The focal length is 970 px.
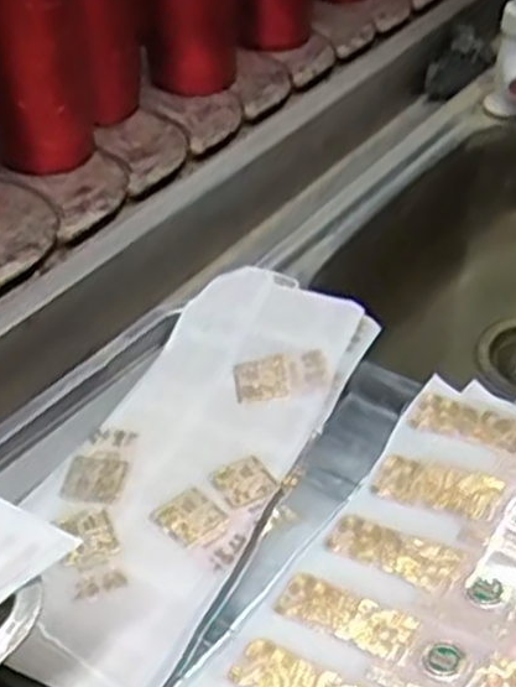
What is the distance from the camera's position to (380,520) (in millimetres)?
514

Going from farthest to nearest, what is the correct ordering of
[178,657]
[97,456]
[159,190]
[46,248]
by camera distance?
[159,190], [46,248], [97,456], [178,657]

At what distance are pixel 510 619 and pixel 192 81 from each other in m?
0.585

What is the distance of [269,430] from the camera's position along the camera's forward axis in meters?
0.568

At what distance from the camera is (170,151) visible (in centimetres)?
78.3

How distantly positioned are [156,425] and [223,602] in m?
0.134

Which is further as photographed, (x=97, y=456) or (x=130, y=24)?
(x=130, y=24)

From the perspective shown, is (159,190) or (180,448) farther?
(159,190)

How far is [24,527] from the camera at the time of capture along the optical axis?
0.423m

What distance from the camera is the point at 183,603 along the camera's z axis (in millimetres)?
475

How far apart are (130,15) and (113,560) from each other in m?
0.494

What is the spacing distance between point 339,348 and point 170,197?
19.6cm

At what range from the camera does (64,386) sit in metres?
0.603

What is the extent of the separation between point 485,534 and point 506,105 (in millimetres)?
521

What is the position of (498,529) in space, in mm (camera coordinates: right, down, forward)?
(125, 97, 493)

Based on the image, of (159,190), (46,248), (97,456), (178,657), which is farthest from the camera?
(159,190)

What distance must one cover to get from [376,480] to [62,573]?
17.8 cm

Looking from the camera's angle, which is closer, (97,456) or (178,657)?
(178,657)

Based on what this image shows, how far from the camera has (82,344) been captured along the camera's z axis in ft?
2.122

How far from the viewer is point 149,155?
0.785 m

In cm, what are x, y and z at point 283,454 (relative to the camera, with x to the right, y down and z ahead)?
(1.5, 6.5, 55.4)

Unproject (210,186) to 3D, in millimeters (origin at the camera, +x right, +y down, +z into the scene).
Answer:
(-35, -114, 743)

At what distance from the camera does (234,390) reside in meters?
0.598
